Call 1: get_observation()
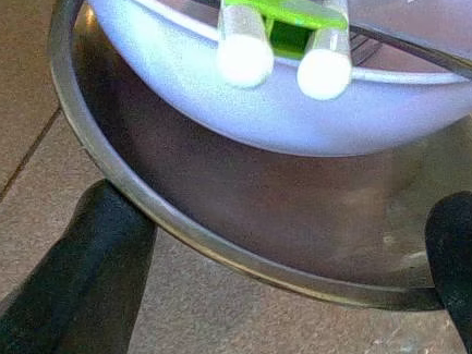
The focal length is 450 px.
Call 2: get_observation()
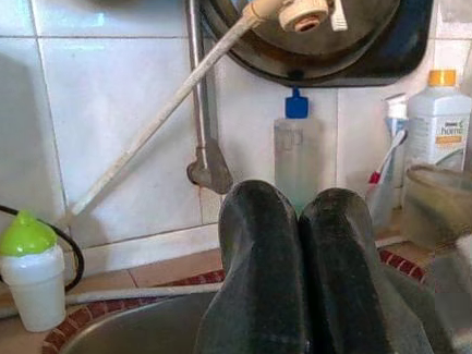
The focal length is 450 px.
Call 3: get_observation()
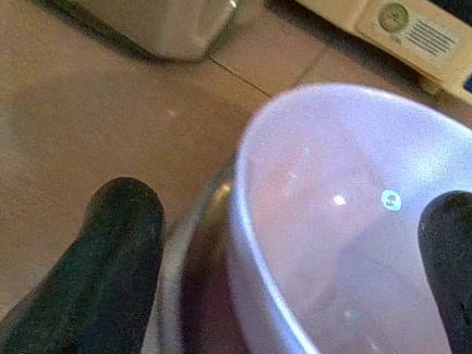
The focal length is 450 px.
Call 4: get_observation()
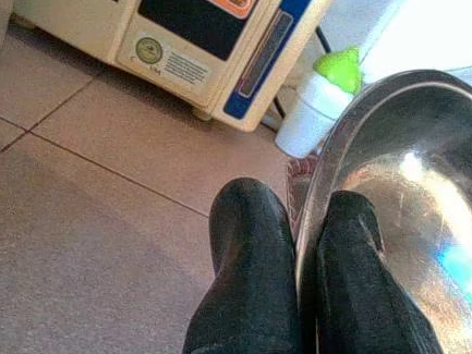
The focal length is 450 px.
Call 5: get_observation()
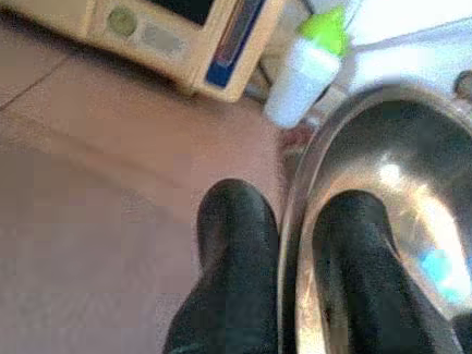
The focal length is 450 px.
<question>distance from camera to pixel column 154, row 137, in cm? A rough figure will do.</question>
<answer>31 centimeters</answer>
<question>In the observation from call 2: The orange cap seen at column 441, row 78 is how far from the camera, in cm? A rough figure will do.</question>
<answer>68 centimeters</answer>
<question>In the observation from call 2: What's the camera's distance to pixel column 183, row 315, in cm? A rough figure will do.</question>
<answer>49 centimeters</answer>
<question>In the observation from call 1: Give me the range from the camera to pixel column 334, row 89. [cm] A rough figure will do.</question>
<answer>7 centimeters</answer>
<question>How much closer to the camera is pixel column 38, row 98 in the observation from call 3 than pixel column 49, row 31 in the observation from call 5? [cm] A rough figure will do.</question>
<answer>16 centimeters</answer>
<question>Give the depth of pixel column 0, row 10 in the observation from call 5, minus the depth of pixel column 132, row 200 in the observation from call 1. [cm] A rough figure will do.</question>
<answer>24 centimeters</answer>
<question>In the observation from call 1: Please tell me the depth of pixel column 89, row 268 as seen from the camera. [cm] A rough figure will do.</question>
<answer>7 centimeters</answer>
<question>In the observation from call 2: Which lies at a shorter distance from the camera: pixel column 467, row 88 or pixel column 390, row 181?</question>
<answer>pixel column 390, row 181</answer>
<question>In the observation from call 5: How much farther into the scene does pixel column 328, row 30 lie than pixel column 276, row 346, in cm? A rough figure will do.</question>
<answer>33 centimeters</answer>
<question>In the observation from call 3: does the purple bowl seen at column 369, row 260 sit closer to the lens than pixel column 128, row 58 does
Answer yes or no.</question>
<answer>yes</answer>
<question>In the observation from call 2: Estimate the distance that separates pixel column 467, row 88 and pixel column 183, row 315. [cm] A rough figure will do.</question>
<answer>61 centimeters</answer>
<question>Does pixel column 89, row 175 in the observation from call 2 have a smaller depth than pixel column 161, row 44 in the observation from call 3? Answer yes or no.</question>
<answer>no</answer>
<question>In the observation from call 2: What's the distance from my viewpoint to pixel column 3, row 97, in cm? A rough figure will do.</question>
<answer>47 centimeters</answer>
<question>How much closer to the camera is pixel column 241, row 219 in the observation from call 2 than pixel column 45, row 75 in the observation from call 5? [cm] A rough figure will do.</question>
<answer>22 centimeters</answer>
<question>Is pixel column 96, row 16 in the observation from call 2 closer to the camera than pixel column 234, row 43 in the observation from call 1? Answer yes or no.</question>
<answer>no</answer>
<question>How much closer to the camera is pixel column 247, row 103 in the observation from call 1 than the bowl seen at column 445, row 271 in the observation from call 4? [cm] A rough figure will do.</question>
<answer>8 centimeters</answer>
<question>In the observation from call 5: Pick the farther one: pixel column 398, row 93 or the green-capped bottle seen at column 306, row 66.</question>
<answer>the green-capped bottle seen at column 306, row 66</answer>
